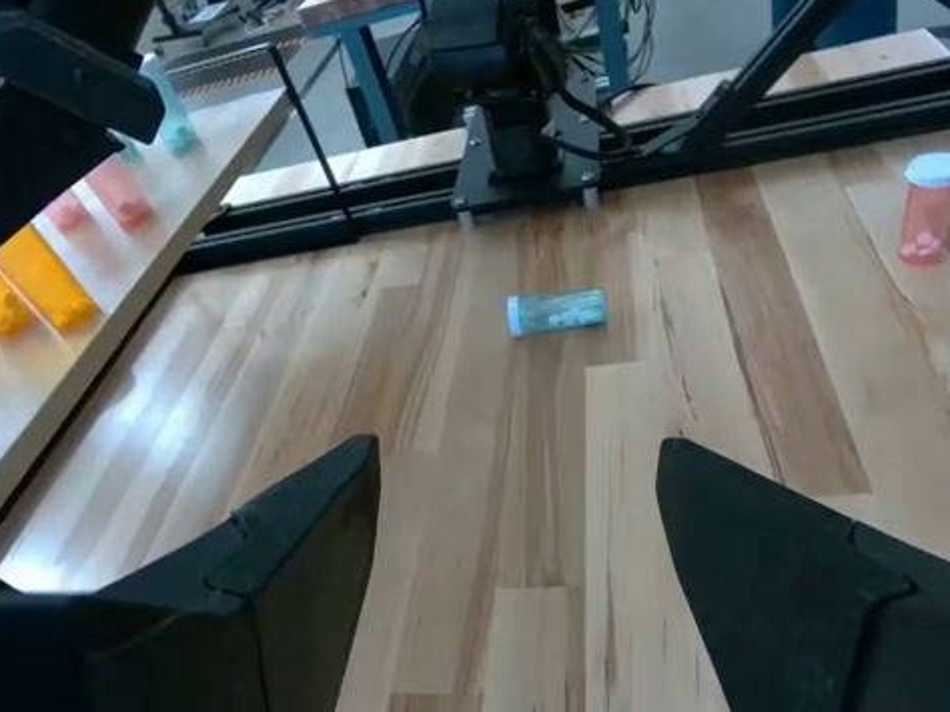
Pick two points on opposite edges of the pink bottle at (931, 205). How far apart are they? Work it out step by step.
Actual size ~ 6.7 cm
Edge pixels: (926, 264), (937, 152)
Apparent size = sqrt((937 - 926)**2 + (264 - 152)**2) = 113 px
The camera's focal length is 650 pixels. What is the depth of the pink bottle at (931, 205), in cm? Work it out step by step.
Depth = focal length * actual size / apparent size = 650 * 6.7 / 113 = 38.5 cm
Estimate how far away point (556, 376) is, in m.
0.417
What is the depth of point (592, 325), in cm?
44.3
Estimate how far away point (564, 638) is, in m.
0.297
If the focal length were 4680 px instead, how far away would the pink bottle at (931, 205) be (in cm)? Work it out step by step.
Depth = focal length * actual size / apparent size = 4680 * 6.7 / 113 = 277.5 cm
